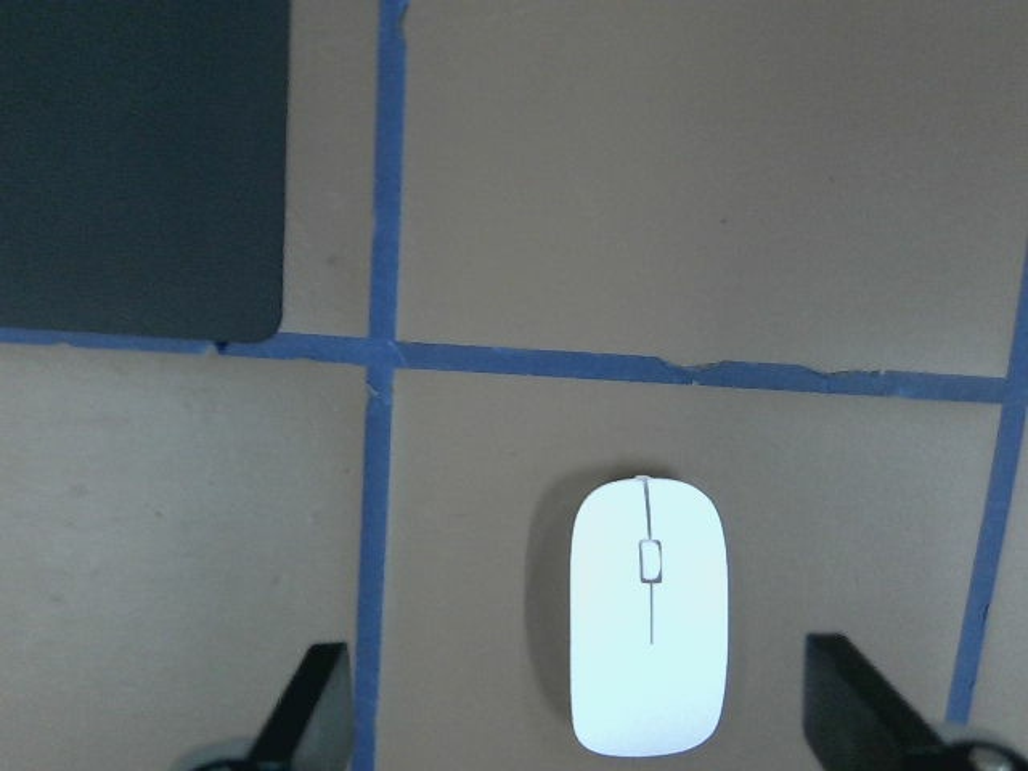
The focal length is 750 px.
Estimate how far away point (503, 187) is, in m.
0.265
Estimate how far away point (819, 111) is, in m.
0.262
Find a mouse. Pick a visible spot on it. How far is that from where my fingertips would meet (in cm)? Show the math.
Where the fingertips would meet: pixel (572, 654), depth ≈ 16.0 cm
Mouse: pixel (648, 587), depth ≈ 26.6 cm
Ahead = object depth - fingertip depth = 26.6 - 16.0 = 10.6 cm
Right of the fingertips ≈ 3.5 cm
Down from the fingertips ≈ 1.4 cm
Total distance = √(ahead² + right² + down²) = √(10.6² + 3.5² + 1.4²) = 11.3 cm
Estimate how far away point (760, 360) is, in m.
0.277
